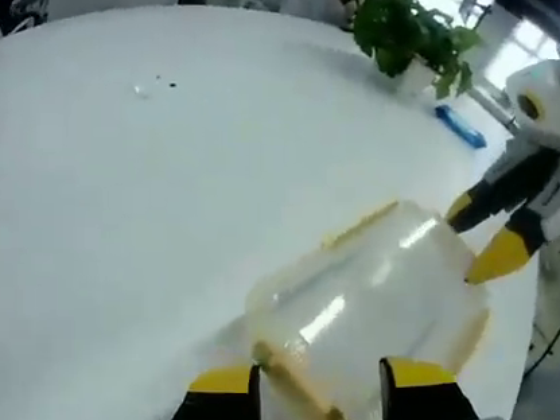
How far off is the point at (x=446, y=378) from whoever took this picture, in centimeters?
The depth is 7 centimeters.

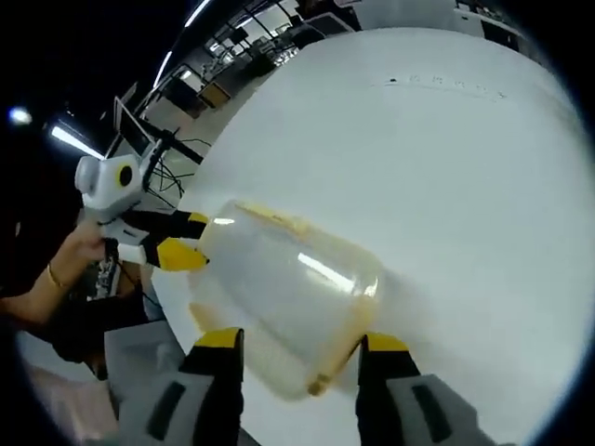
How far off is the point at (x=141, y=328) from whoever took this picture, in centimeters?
The depth is 29 centimeters.

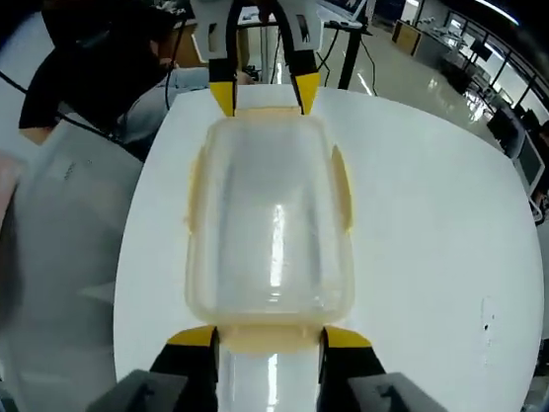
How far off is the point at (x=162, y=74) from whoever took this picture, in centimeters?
The depth is 65 centimeters.

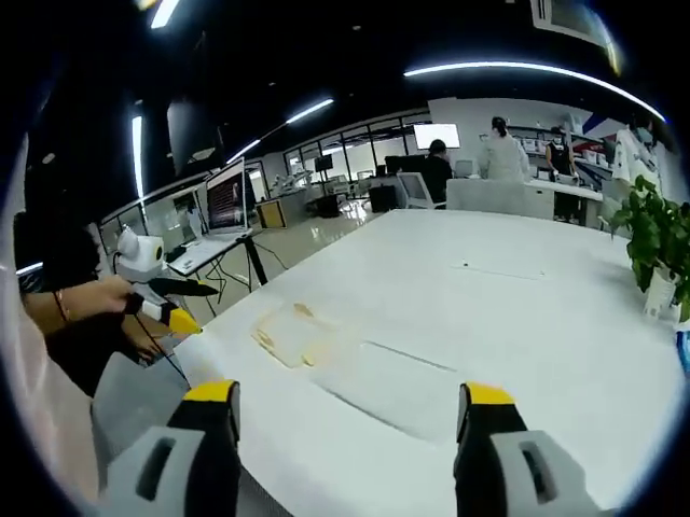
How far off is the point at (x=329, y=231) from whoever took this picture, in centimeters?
The depth is 385 centimeters.

